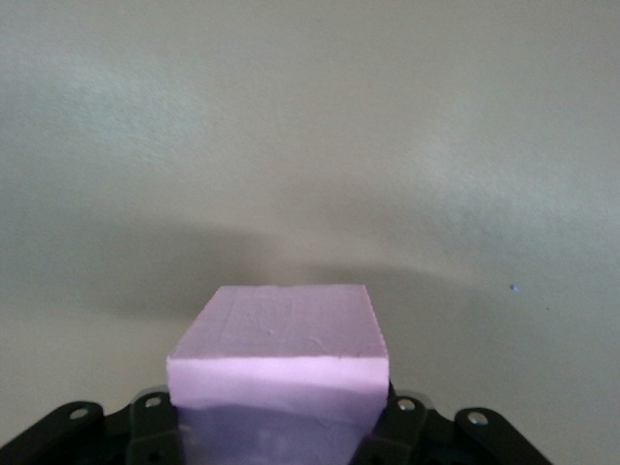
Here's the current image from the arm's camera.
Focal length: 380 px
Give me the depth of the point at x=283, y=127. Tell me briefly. I'd estimate 23.5 cm.
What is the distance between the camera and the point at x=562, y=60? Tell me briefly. About 23.4 cm.
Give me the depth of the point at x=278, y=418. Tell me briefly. 11.0 cm.
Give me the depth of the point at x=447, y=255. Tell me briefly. It's roughly 25.5 cm from the lens.
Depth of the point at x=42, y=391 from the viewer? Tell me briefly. Looks like 26.4 cm.
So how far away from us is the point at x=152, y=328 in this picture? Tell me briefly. Depth: 25.8 cm.
